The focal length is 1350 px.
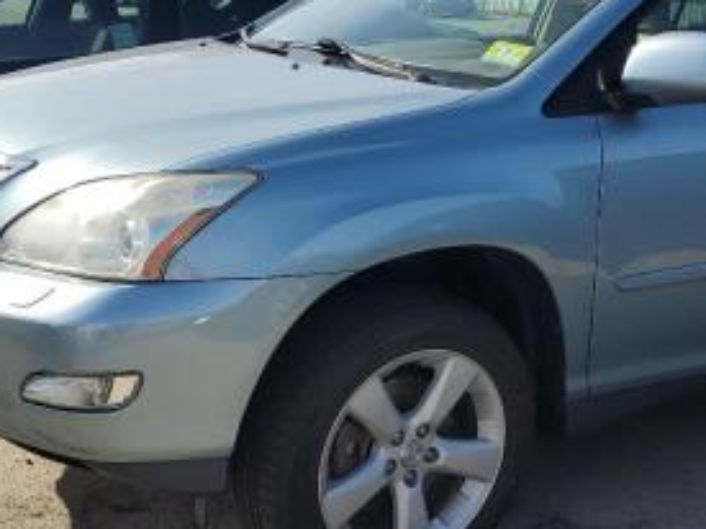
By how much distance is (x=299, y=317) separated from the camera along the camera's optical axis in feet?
10.3

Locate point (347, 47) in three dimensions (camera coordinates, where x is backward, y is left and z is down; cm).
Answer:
(-404, 1, -65)

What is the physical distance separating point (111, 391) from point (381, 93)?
108 cm

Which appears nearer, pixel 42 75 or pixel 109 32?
pixel 42 75

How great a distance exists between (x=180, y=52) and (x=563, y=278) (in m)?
1.60

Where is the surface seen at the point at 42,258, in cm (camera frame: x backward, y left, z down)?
(-314, 70, -1)

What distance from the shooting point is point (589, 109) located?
3534 mm

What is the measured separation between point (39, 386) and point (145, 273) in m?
0.34

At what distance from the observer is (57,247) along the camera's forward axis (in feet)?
10.2

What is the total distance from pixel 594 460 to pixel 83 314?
2.04 metres

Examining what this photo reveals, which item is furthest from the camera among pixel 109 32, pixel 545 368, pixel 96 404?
pixel 109 32

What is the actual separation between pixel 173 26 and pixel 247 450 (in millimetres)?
3876

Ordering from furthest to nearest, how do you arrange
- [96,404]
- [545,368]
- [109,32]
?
[109,32]
[545,368]
[96,404]

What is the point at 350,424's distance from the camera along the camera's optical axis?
333cm

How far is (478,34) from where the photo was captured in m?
3.86

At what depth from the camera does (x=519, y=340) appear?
365 centimetres

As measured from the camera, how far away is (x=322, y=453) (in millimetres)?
3213

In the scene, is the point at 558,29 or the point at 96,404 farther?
the point at 558,29

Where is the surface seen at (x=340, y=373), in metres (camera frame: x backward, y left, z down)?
(-3.17, 0.03, 0.26)

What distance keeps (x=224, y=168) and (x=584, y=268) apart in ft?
3.36

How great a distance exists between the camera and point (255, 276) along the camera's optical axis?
3031mm

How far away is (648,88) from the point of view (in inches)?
135

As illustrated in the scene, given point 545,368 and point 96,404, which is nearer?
point 96,404
